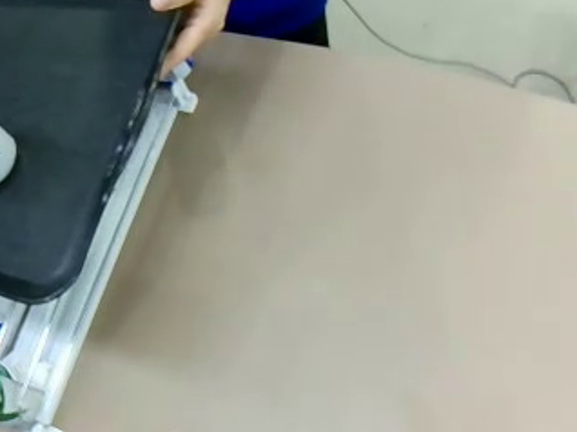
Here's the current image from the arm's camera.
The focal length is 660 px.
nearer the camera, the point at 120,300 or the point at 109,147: The point at 109,147
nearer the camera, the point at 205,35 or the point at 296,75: The point at 205,35
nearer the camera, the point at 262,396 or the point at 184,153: The point at 262,396
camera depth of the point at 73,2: 52.7 cm
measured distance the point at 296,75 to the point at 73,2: 24.2 cm
